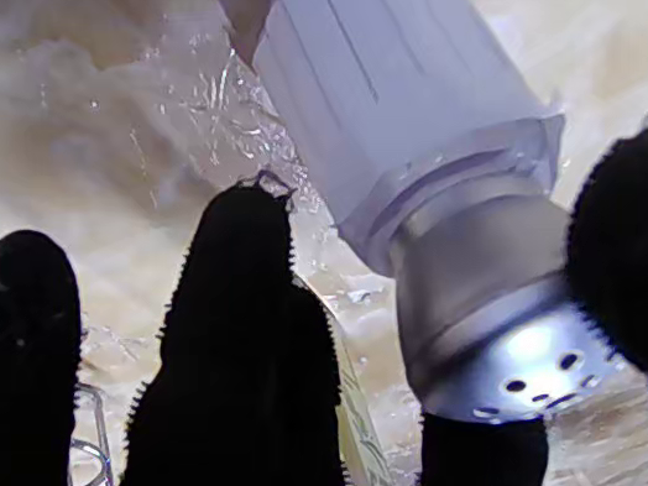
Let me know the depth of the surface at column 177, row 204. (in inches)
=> 7.2 inches
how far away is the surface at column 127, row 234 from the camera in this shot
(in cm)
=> 18.5 centimetres
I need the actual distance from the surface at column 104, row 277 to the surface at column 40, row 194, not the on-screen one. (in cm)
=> 3.8 centimetres
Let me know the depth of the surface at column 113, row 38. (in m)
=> 0.140 metres
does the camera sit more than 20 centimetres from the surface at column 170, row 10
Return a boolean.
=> False
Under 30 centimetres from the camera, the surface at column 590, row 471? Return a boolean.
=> False
